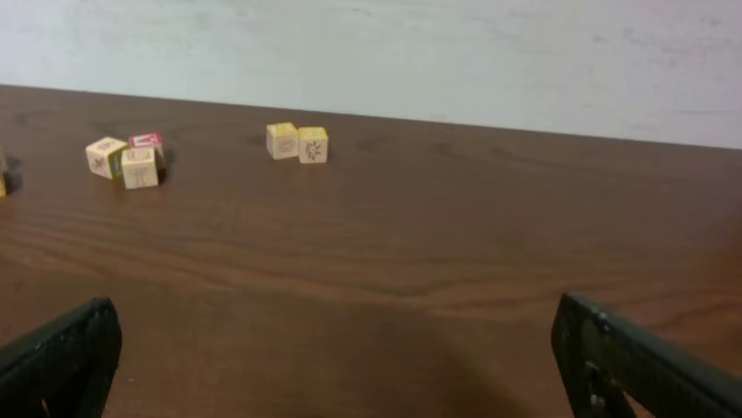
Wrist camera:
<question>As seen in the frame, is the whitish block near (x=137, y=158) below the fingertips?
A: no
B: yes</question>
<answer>A</answer>
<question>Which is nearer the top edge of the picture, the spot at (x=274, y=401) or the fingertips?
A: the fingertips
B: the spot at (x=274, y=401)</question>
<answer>A</answer>
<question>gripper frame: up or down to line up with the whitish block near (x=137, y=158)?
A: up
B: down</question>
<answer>B</answer>
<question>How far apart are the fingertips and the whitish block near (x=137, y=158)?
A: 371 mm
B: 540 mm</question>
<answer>A</answer>
